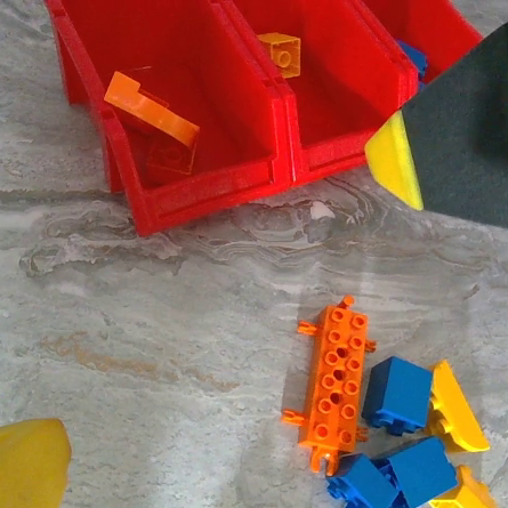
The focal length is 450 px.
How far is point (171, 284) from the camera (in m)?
0.31
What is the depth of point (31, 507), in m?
0.08
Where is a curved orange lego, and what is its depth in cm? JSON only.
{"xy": [452, 421], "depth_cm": 29.4}
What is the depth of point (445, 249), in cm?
39.9
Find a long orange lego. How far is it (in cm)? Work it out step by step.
Location: (330, 433)
Opposite edges: (319, 471), (336, 306)
Size in the image = sqrt((336 - 319)**2 + (471 - 306)**2) = 166 px
Actual size ~ 10.9 cm
Distance from the camera = focal length * actual size / size in the image = 450 * 10.9 / 166 = 29.5 cm
